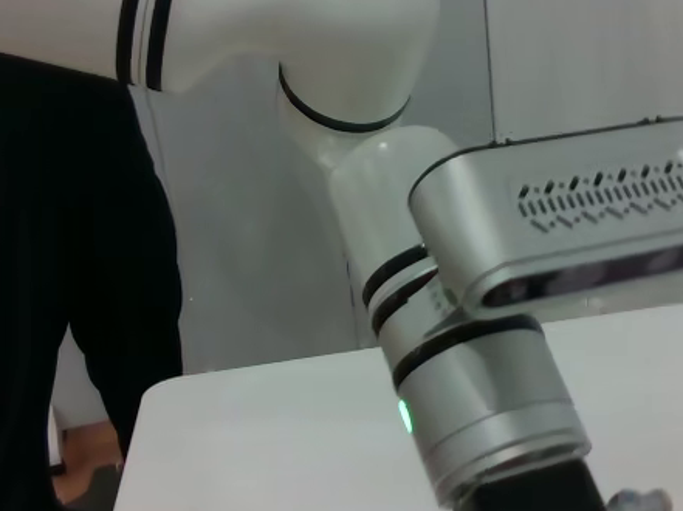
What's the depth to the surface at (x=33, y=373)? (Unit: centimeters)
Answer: 130.3
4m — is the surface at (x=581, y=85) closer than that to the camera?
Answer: Yes.
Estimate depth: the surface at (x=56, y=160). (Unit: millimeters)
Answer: 1210
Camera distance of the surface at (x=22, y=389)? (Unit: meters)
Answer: 1.303
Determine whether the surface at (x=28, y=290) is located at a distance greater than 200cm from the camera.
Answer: No.
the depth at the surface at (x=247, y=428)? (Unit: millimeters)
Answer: 658
